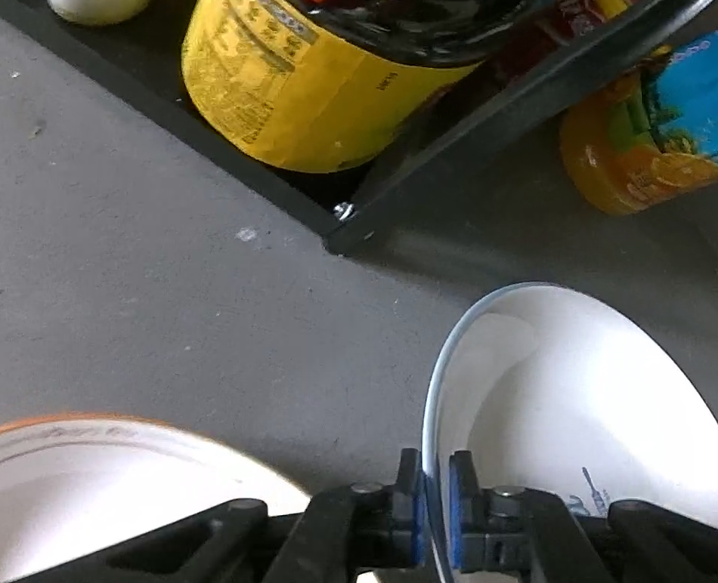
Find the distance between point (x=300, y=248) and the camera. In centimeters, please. 23.9 cm
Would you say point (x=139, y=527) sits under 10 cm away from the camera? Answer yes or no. no
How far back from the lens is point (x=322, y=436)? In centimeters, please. 22.5 cm
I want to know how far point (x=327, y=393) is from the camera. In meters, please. 0.230 m
